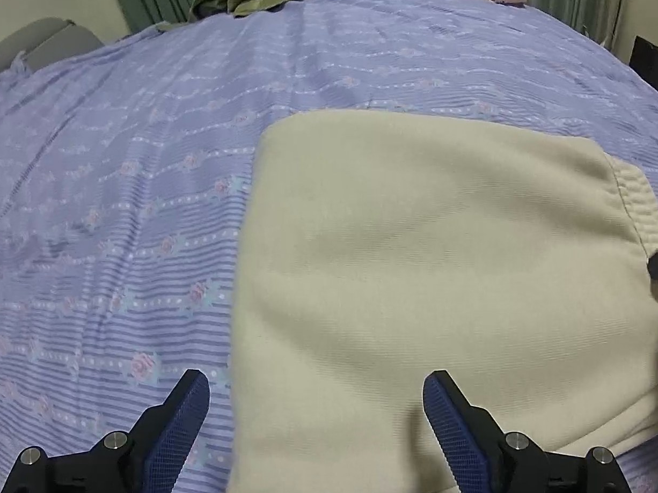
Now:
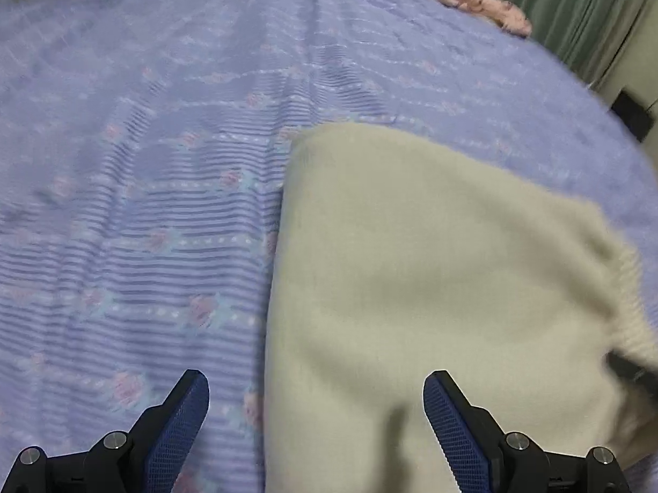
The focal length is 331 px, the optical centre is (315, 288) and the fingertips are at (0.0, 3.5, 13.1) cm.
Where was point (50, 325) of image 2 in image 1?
[87, 324]
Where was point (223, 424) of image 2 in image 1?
[211, 385]
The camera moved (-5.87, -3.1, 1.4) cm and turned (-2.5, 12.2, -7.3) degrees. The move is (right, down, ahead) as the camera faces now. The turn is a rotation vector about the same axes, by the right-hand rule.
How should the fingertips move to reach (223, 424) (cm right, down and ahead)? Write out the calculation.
Match in image 1: (211, 385)
Lens distortion: large, but it has little effect on this depth
Without the rotation = (211, 385) rotated by (2.5, -12.2, 7.3) degrees = (116, 359)
Shift in x = 116 - 223 = -107 px
Pixels from centre = 116 - 315 = -199 px
Depth = (focal length · move right - pixels from centre · move ahead) / shift = (331 · (-5.87) - (-199) · 1.4) / (-107) = (-1942.97 - (-278.6)) / (-107) = -1664.37 / (-107) = 15.6 cm
Right of the camera ≈ -4.7 cm
Down from the camera ≈ 7.0 cm
From the fingertips = (right, down, depth) - fingertips = (-4.7, 7.0, 15.6) - (0.0, 3.5, 13.1) = (-4.7, 3.5, 2.5) cm
Would the fingertips close on that exact spot? no
